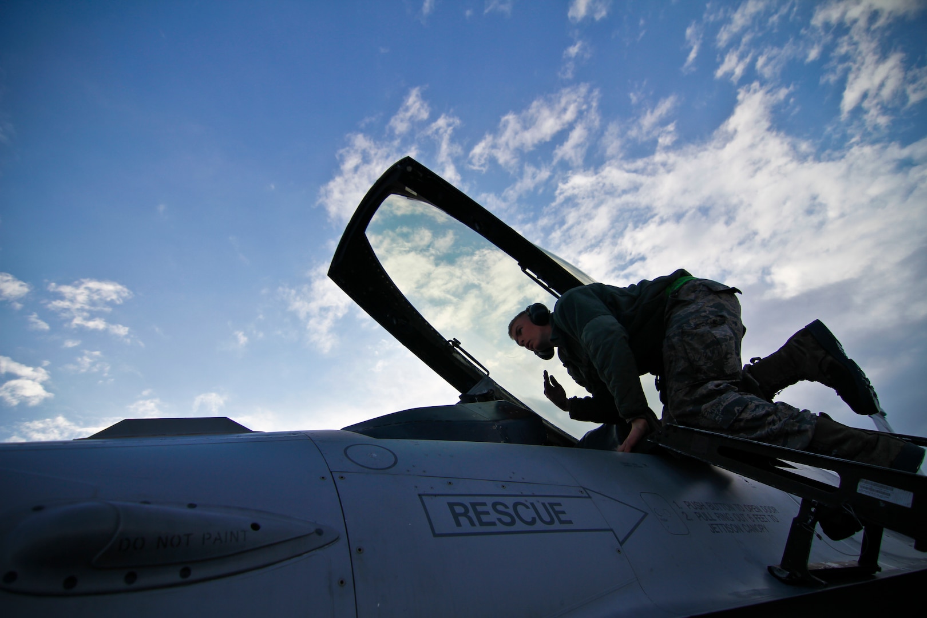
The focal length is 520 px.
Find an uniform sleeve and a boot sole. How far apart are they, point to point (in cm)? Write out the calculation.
Uniform sleeve: at (605, 350), depth ≈ 142.0 cm
Boot sole: at (856, 373), depth ≈ 146.4 cm
Offset across the image ≈ 71.9 cm
Depth offset = 146.4 - 142.0 = 4.4 cm
Straight-line distance = √(offset across the image² + depth offset²) = √(71.9² + 4.4²) = 72.0 cm
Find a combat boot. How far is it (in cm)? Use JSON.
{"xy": [813, 367], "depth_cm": 154.0}
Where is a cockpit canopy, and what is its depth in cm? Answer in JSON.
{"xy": [453, 288], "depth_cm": 207.2}
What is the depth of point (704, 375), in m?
1.337
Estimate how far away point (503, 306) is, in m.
2.020
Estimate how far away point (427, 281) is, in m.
2.076
